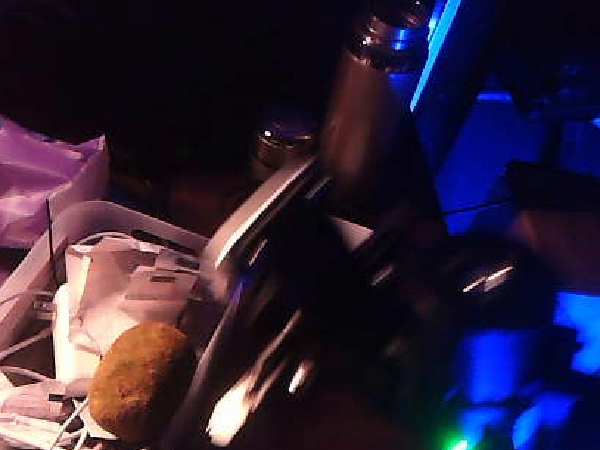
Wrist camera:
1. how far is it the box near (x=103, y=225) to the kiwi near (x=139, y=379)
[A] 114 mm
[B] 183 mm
[B]
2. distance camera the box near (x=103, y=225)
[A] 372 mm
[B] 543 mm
[B]
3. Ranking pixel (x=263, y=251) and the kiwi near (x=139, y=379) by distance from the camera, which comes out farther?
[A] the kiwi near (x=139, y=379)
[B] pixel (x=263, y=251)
[A]
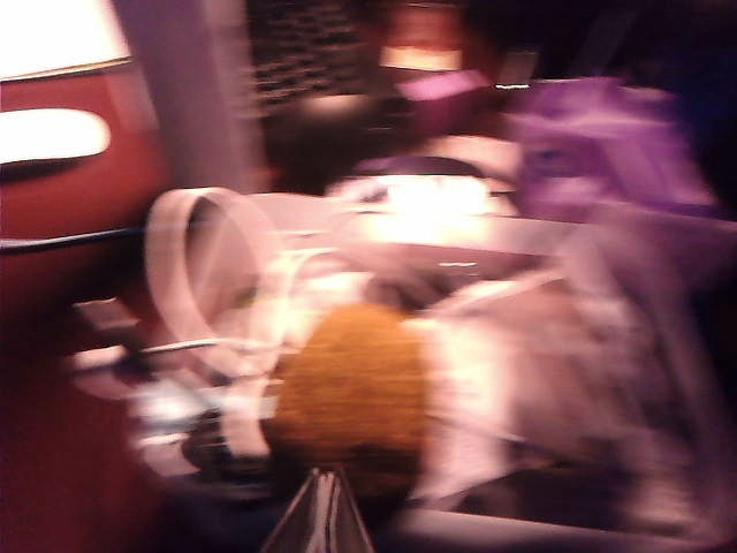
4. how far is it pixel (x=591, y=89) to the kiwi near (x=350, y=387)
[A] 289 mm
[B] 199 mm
[A]
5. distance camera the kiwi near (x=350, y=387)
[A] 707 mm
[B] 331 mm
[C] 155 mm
[C]
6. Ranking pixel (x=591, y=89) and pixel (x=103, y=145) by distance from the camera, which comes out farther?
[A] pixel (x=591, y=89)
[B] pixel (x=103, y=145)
[B]
